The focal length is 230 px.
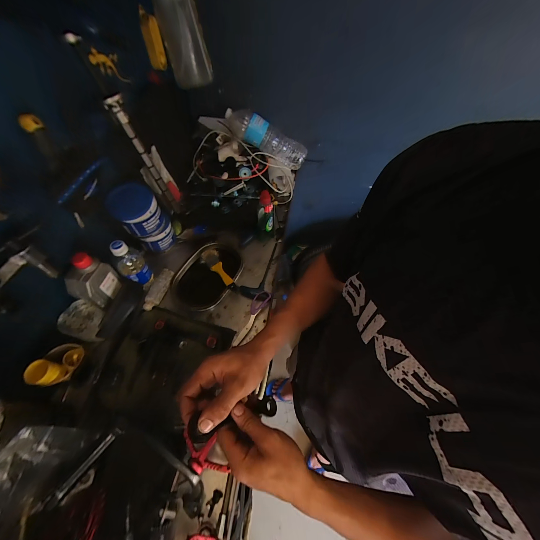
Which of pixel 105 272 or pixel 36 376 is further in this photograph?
pixel 105 272

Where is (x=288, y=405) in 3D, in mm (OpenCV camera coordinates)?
(97, 722, 1235)

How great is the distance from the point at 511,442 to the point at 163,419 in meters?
0.502

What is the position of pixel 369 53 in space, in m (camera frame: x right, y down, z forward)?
(0.221, -0.481, 0.517)

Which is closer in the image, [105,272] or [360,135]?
[105,272]

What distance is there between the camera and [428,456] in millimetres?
199

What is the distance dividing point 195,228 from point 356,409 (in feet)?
2.061

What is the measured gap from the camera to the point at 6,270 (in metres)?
0.362

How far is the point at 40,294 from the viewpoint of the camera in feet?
1.476

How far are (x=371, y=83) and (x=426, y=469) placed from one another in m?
0.810

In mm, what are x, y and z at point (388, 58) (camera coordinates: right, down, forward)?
(293, -522, 574)

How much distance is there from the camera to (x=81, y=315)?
1.701 feet

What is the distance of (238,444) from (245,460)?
20 mm

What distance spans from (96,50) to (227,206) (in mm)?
416

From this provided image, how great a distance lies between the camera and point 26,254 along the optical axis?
1.250 feet

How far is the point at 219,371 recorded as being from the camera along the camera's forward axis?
11.87 inches

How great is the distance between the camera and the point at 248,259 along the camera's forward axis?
2.293 ft

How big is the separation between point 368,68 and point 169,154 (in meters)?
0.604

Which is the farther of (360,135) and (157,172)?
(360,135)

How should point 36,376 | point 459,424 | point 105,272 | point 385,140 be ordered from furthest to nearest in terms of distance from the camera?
point 385,140 → point 105,272 → point 36,376 → point 459,424

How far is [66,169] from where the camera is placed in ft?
1.402

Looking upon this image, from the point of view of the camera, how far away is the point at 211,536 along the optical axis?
386mm

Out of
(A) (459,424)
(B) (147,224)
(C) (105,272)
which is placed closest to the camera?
(A) (459,424)
